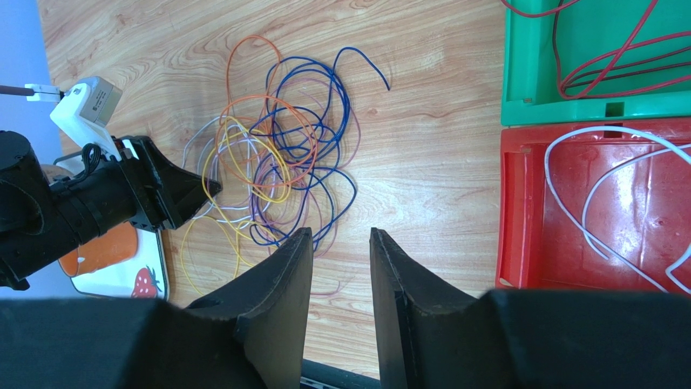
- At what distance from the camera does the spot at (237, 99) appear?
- 40.4 cm
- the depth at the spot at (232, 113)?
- 41.0 cm
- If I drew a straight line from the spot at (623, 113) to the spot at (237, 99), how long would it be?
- 35.8 cm
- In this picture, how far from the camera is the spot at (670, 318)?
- 3.2 cm
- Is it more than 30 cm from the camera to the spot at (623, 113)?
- no
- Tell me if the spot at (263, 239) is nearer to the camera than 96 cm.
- yes
